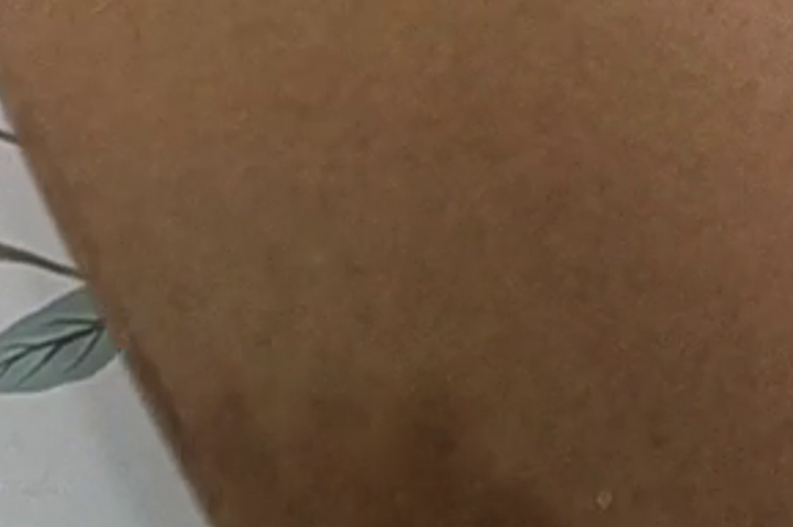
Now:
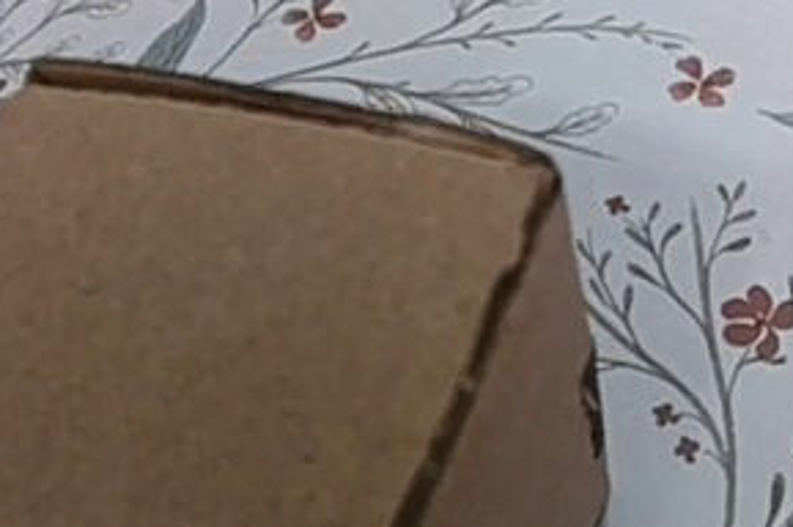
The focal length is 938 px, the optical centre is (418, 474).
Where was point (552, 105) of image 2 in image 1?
out of view
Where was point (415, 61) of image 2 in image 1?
out of view
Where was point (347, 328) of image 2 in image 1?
out of view
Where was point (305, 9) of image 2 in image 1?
out of view
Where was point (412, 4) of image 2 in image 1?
out of view
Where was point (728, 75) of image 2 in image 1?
out of view
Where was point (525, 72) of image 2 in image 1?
out of view
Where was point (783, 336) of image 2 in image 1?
out of view
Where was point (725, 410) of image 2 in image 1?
out of view
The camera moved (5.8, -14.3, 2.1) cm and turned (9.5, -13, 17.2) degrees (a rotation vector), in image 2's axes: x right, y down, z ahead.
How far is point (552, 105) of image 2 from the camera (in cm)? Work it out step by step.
In image 1: out of view, so can't triangulate
Depth ≈ 16.5 cm
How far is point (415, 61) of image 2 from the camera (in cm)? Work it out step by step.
In image 1: out of view, so can't triangulate
Depth ≈ 17.5 cm
